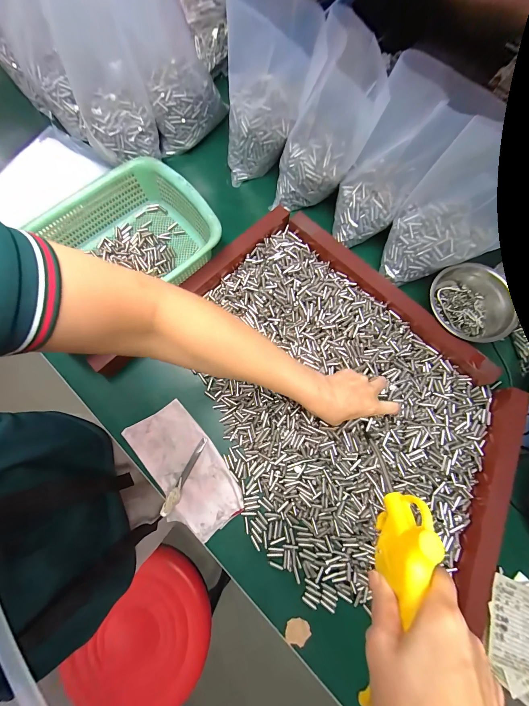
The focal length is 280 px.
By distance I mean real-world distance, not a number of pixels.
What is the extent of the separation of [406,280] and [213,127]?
0.48 meters

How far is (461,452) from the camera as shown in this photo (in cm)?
38.7

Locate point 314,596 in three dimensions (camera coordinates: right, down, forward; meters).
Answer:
(0.064, 0.314, 0.361)

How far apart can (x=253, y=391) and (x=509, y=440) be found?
362 mm

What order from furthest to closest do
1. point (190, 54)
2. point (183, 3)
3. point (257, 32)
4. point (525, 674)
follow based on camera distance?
1. point (183, 3)
2. point (190, 54)
3. point (257, 32)
4. point (525, 674)

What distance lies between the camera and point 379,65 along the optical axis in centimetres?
35.7

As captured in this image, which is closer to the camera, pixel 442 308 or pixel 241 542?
pixel 241 542

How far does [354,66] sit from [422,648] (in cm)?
55.3

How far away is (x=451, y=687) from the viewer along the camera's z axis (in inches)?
5.35

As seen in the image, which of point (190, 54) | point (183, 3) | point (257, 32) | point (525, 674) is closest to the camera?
point (525, 674)

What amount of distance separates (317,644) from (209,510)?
0.680ft

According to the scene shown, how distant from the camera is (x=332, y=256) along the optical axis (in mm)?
480

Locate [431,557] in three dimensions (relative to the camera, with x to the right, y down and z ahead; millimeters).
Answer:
(112, 136, 186)

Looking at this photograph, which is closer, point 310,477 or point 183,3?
point 310,477

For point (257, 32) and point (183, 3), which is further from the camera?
point (183, 3)

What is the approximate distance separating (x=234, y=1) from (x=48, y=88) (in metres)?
0.34

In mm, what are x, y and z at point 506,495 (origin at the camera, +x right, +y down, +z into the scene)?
(317, 187, 366)

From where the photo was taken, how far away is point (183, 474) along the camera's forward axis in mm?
395

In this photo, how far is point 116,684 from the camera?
56.2 centimetres

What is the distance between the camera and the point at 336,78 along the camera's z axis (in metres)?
0.35

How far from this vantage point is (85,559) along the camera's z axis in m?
0.36

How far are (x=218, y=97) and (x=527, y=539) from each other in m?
0.87

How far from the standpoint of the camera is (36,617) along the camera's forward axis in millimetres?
277
